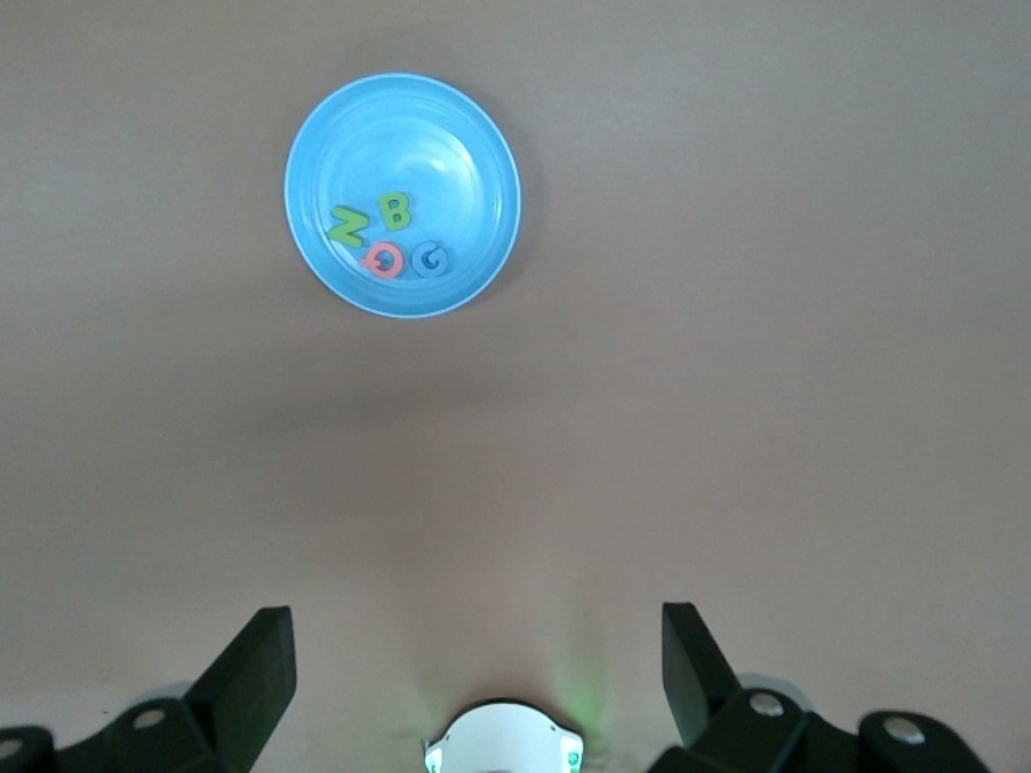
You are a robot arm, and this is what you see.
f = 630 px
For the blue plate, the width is 7.7 in.
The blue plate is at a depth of 21.1 in.
